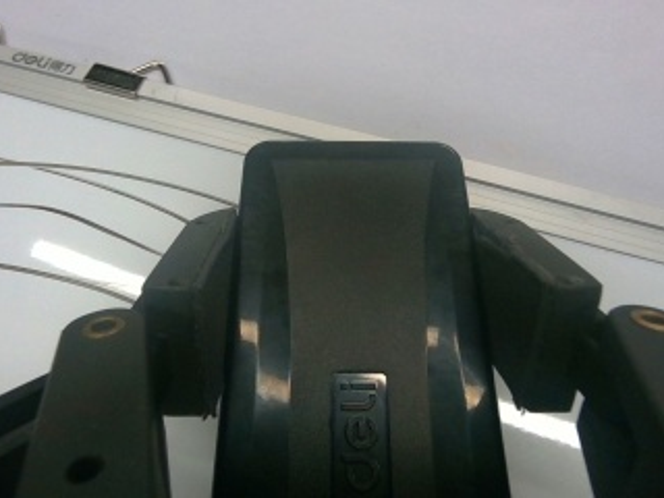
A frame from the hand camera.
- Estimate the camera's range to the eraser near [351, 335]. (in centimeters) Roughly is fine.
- 8 centimeters
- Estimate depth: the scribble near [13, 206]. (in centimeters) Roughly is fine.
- 13 centimeters
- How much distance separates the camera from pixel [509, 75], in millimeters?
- 168 millimeters
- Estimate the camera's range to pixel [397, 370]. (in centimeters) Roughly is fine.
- 8 centimeters
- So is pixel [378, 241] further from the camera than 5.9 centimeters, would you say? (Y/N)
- Y
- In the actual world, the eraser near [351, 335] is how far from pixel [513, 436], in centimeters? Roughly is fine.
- 5 centimeters
